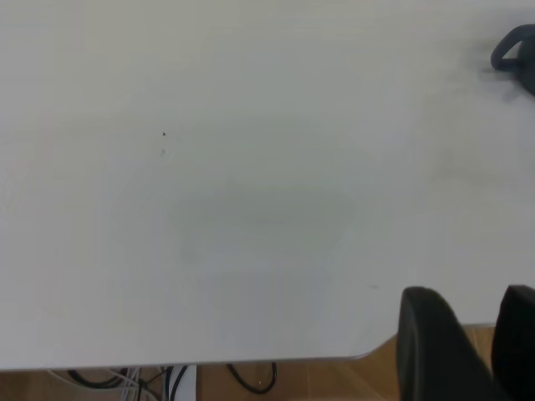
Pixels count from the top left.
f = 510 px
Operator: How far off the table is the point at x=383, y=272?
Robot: 0.0 cm.
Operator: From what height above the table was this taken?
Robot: 46.2 cm.
